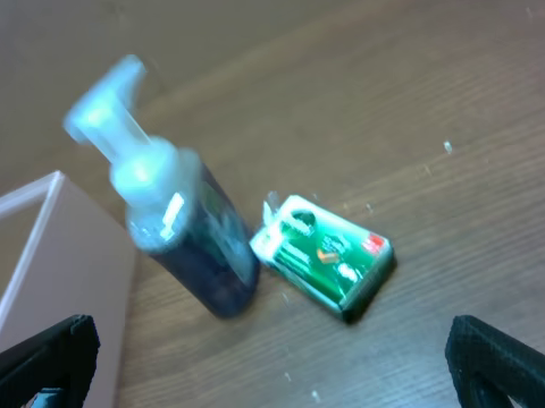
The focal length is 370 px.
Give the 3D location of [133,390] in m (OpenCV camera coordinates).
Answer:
(-0.099, 0.133, 0.259)

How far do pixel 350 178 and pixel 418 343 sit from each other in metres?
0.145

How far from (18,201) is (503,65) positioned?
441 mm

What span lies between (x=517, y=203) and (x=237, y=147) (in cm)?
26.5

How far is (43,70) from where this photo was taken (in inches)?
21.23

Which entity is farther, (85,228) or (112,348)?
(85,228)

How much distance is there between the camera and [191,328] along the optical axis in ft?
0.903

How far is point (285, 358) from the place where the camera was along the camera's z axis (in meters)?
0.232

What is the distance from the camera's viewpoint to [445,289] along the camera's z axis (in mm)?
223

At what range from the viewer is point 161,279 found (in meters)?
0.320

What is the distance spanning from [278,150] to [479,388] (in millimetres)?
312

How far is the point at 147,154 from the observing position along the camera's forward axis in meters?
0.200

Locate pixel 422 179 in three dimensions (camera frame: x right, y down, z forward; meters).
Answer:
(0.115, -0.019, 0.282)

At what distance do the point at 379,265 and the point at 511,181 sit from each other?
11.2 cm

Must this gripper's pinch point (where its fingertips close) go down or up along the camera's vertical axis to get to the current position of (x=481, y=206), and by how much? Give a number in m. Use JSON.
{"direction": "up", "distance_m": 0.033}

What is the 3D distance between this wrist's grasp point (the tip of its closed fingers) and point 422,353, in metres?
0.147

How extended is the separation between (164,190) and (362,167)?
17.8cm

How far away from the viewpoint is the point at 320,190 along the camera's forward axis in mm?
316

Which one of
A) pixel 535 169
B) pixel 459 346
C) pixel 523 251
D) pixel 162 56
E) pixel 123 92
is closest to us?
pixel 459 346

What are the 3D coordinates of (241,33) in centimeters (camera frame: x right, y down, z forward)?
(-4.8, -26.2, 56.1)

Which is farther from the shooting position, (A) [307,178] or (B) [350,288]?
(A) [307,178]

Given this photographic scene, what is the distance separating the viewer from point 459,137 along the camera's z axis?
29.5cm

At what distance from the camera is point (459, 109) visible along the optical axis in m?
0.316

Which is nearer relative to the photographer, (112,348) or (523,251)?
(523,251)

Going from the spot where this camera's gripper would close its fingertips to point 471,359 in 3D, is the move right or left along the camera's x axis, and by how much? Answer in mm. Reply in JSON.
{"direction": "right", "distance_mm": 47}

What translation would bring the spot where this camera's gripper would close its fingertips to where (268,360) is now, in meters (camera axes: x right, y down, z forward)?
(-0.001, 0.066, 0.141)

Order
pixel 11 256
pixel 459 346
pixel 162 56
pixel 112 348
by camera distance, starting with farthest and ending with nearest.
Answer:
pixel 162 56
pixel 11 256
pixel 112 348
pixel 459 346
